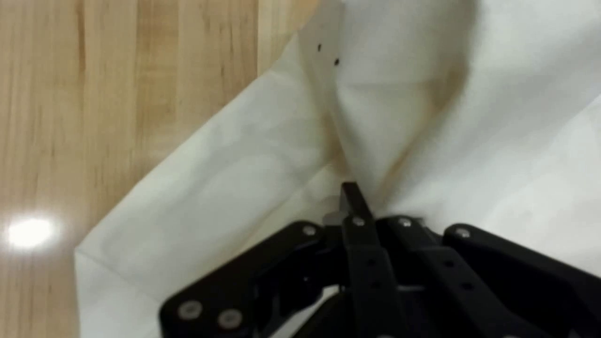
Question: Which of the spot at pixel (x=16, y=36) or the cloth at (x=211, y=183) is the shorter distance from the camera?
Answer: the cloth at (x=211, y=183)

Question: How far into the scene is the spot at pixel (x=73, y=192), counting from the camera? Report lengths in cm.
Answer: approx. 21.8 cm

Question: what depth is the spot at pixel (x=247, y=20) at
Report lengths in cm.
Answer: approx. 24.4 cm

Question: Checking: how far is the spot at pixel (x=72, y=95) from the spot at pixel (x=203, y=38)? Report lengths in cm.
Answer: approx. 9.3 cm

Question: Please identify which of the spot at pixel (x=72, y=95) and the spot at pixel (x=238, y=176) is nearest the camera.
Answer: the spot at pixel (x=238, y=176)

Question: Give me the direct distance from the spot at pixel (x=247, y=20) to the cloth at (x=211, y=183). Report lengths in cm.
Answer: approx. 12.7 cm

Question: From the camera, how far is the spot at pixel (x=203, y=38)? Report lengths in cm.
Answer: approx. 24.0 cm

Question: Tell me the distance between the spot at pixel (x=16, y=36) and the spot at pixel (x=67, y=297). Report lengths in cm.
Answer: approx. 16.7 cm

